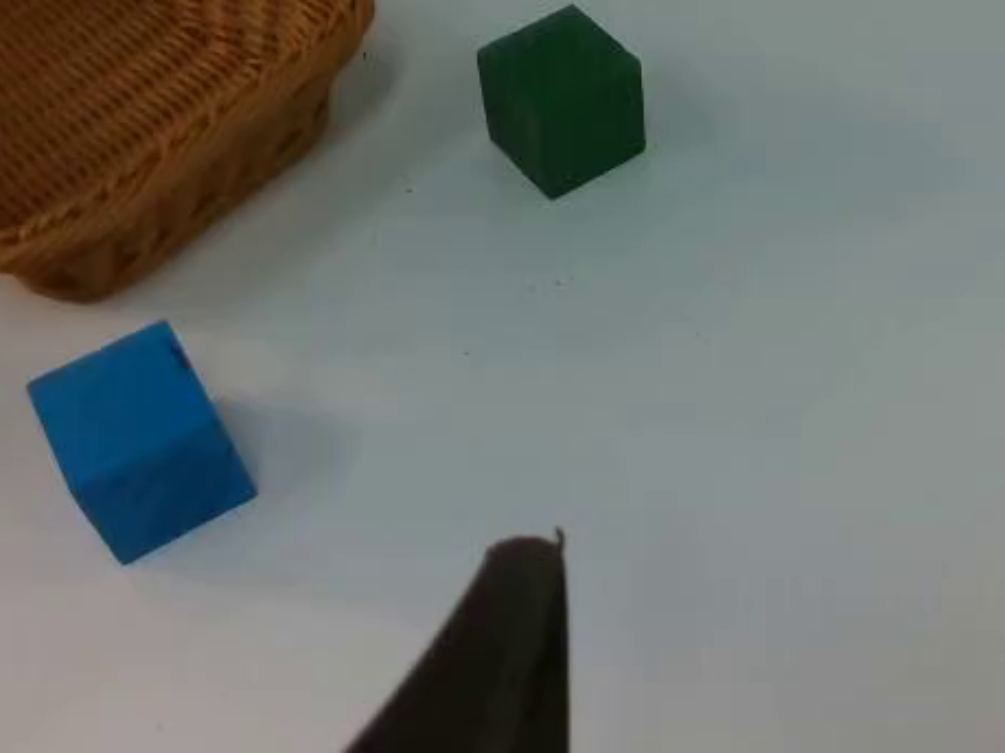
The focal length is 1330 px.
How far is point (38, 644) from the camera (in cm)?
42.9
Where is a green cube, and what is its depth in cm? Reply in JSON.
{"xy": [561, 84], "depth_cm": 51.9}
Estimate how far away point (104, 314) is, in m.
0.519
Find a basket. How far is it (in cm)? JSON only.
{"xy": [136, 40], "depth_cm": 61.1}
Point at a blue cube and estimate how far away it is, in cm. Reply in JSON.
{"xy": [147, 458], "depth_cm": 41.7}
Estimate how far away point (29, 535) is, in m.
0.455
